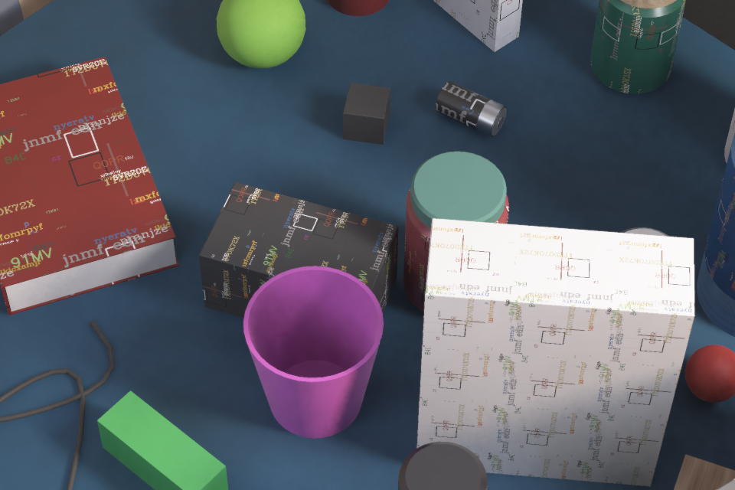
(1) Please tell me the depth of the box seen at x=553, y=347 as seen from the camera. Reply in plain English.
Solution: From the viewpoint of this photo, the box seen at x=553, y=347 is 114 centimeters away.
(2) depth of the ball seen at x=711, y=373
Reply in plain English.
Solution: From where the picture was taken, the ball seen at x=711, y=373 is about 127 centimeters away.
(3) Tell me the distance between the camera and the cup seen at x=312, y=344. Reply in plain English.
Solution: Seen from the camera, the cup seen at x=312, y=344 lies at a depth of 130 centimeters.
(4) Please compare the spot at x=413, y=65 and the spot at x=363, y=381 and say which is nearer to the camera. Reply in plain English.
Solution: Out of the spot at x=413, y=65 and the spot at x=363, y=381, closest to the camera is the spot at x=363, y=381.
(5) Find the distance between the battery seen at x=471, y=109 and the camera. Reply in plain English.
Solution: The battery seen at x=471, y=109 appears at a camera distance of 143 centimeters.
(6) At what distance from the camera does the spot at x=48, y=222 appear? Reply in plain English.
Solution: From where the picture was taken, the spot at x=48, y=222 is about 135 centimeters away.
(7) What is the distance between the camera and the spot at x=259, y=285? Reply in plain English.
Solution: The range from the camera to the spot at x=259, y=285 is 130 centimeters.
(8) camera distance: the spot at x=138, y=464 less than the spot at x=415, y=42? Yes or no?
Solution: yes
